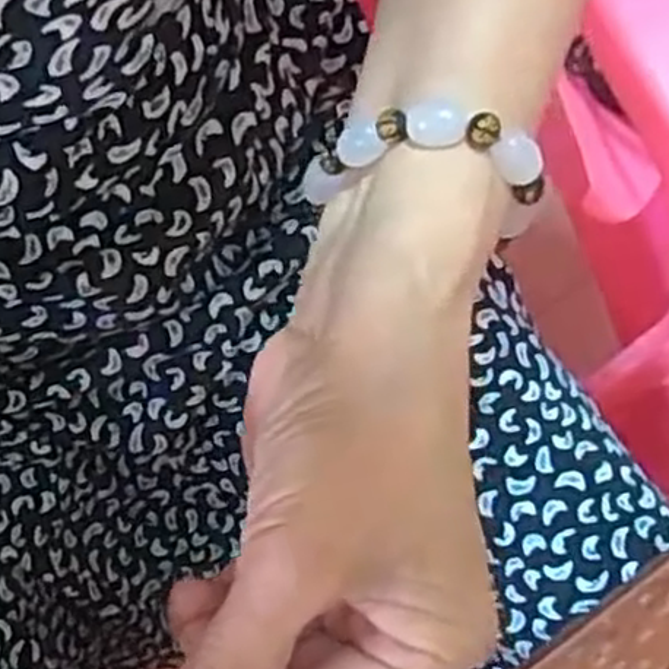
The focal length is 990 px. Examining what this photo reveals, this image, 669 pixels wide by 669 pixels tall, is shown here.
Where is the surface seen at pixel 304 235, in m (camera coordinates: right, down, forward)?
(-0.014, -0.040, 0.434)

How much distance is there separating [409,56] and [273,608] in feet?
0.490

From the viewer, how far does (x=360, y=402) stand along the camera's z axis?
0.216 metres

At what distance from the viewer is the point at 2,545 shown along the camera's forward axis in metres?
0.423

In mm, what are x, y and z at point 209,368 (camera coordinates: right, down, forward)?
(-56, 16, 434)

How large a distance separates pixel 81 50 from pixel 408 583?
0.510 feet

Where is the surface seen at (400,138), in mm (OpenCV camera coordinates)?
(15, -46, 251)

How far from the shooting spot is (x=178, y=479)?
20.37 inches

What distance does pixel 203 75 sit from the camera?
0.367 meters

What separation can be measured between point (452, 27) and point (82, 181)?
14.1cm

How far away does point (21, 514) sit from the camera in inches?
17.21

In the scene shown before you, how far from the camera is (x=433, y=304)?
8.98 inches

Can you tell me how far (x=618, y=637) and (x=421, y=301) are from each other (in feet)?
0.464

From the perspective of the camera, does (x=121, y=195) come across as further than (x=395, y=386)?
Yes

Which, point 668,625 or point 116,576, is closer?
point 668,625

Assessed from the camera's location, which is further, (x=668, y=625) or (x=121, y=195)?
(x=121, y=195)

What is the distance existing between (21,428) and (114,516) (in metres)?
0.099

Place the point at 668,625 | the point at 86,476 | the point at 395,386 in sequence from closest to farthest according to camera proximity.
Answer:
the point at 395,386 < the point at 668,625 < the point at 86,476

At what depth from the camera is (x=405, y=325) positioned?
0.226 meters

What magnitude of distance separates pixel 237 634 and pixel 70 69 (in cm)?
15.1

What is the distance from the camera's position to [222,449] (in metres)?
0.484

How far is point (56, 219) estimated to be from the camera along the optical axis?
1.164 ft

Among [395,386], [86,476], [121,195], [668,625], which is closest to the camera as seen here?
[395,386]
